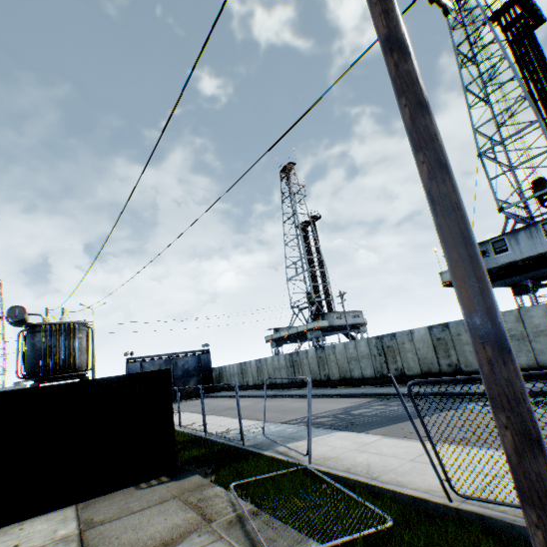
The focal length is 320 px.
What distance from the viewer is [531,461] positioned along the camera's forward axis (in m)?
1.78

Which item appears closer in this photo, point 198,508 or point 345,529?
point 345,529

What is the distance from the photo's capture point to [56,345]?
1664cm

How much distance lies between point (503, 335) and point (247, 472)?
8.11 metres

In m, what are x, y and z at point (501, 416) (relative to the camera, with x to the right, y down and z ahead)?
(1.37, 0.86, 1.90)

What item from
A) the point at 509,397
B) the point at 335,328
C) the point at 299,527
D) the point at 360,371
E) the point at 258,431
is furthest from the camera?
the point at 335,328

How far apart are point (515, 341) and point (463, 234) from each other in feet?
58.5

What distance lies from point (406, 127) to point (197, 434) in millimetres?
15774

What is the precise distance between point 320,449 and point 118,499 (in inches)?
216

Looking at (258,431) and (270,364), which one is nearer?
(258,431)

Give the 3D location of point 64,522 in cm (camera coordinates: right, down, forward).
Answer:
(-460, 550, 688)

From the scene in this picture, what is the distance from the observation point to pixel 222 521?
5783 millimetres

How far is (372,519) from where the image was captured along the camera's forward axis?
507 cm

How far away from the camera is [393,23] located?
266 cm

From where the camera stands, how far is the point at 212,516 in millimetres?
6053

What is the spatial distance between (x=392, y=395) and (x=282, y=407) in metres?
6.94

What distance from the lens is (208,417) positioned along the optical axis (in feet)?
65.6

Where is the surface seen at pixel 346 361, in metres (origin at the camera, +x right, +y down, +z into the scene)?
(5.81, 7.07, 25.15)

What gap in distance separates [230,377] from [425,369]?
28.6m

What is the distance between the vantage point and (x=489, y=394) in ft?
6.44

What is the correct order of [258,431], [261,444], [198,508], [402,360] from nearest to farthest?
[198,508] < [261,444] < [258,431] < [402,360]

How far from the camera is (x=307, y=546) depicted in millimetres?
4595

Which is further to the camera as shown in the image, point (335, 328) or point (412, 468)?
point (335, 328)
